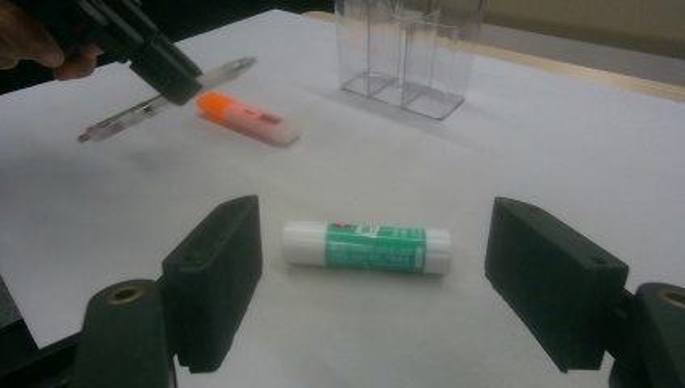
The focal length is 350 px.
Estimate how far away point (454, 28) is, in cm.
28.0
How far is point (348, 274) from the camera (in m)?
0.210
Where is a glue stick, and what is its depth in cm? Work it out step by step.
Pixel: (407, 249)
Opposite edges: (283, 241), (452, 252)
Span in pixels = sqrt((452 - 283)^2 + (252 - 241)^2) = 169 px
True span: about 9.5 cm
Depth = focal length * true span / span in pixels = 350 * 9.5 / 169 = 19.7 cm
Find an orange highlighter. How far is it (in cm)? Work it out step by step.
Pixel: (243, 117)
Opposite edges: (242, 131), (252, 106)
Span in pixels = sqrt((252 - 242)^2 + (131 - 106)^2) = 27 px
True span: about 2.5 cm
Depth = focal length * true span / span in pixels = 350 * 2.5 / 27 = 32.4 cm
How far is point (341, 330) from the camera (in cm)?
18.4
